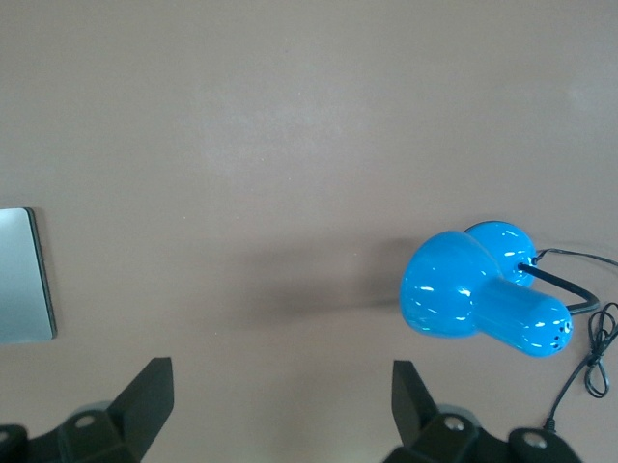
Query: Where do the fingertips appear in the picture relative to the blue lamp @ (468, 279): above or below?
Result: below
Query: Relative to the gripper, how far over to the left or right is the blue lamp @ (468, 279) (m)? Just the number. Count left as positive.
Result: -0.157
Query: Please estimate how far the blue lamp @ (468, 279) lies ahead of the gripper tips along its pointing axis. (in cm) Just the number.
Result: 17.7
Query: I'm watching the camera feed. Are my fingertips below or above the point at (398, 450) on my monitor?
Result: above
